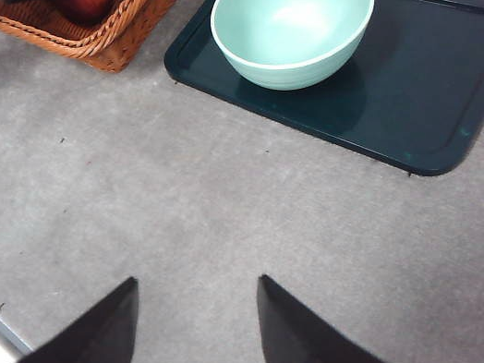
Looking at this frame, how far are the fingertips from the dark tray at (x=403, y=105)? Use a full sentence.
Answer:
The gap from the gripper tips to the dark tray at (x=403, y=105) is around 0.265 m.
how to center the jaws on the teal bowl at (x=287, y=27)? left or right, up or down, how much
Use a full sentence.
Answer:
Centering the claw on the teal bowl at (x=287, y=27) means moving it 0.082 m to the right and 0.073 m up.
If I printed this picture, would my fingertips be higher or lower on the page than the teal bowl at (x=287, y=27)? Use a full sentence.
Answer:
The fingertips are lower in the picture.
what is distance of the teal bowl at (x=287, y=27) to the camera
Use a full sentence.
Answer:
The teal bowl at (x=287, y=27) lies at roughly 0.372 m from the camera.
